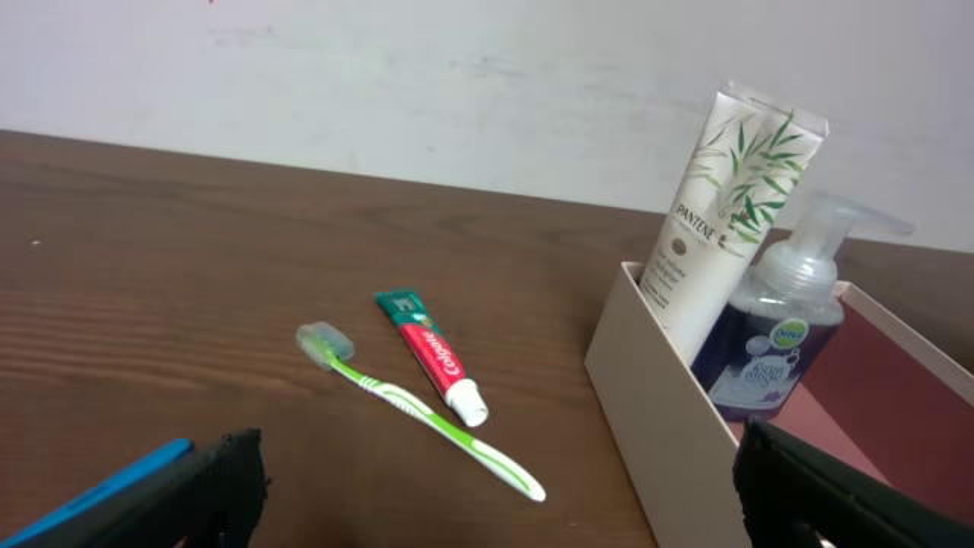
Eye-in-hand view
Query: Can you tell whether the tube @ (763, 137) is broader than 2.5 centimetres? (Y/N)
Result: Y
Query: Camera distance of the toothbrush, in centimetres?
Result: ~33 centimetres
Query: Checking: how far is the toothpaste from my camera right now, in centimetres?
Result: ~38 centimetres
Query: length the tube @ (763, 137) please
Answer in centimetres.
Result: ~13 centimetres
